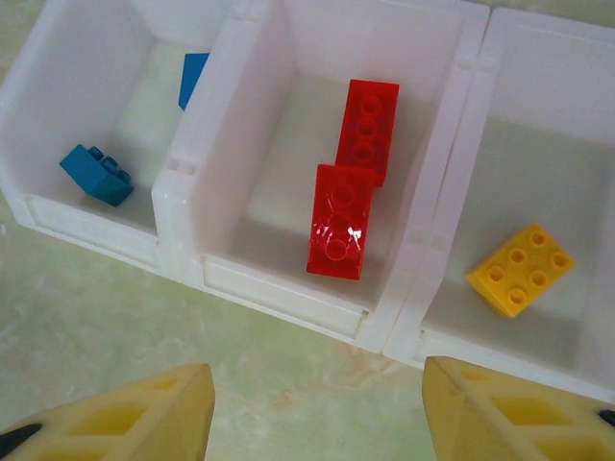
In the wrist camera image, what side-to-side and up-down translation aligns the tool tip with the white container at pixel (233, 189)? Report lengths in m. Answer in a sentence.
Lining up the fingers on the white container at pixel (233, 189) means moving them 0.048 metres to the left and 0.000 metres up.
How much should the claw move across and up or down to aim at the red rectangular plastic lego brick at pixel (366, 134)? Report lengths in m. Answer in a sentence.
The lateral and vertical move bringing the gripper in line with the red rectangular plastic lego brick at pixel (366, 134) is 0.033 metres to the right and 0.028 metres up.
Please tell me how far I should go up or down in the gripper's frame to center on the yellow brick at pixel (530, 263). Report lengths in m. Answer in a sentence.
The up/down offset of the yellow brick at pixel (530, 263) from the tool axis, in the gripper's own frame, is 0.032 metres down.
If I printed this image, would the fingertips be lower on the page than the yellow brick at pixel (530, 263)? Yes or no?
Yes.
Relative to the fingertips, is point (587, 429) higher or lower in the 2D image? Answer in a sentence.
In the 2D image, point (587, 429) appears lower than the fingertips.
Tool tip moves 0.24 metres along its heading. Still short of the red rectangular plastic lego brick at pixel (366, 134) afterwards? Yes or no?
no
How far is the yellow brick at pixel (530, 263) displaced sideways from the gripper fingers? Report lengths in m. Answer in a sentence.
Relative to the jaws, the side-to-side position of the yellow brick at pixel (530, 263) is 0.122 metres to the right.
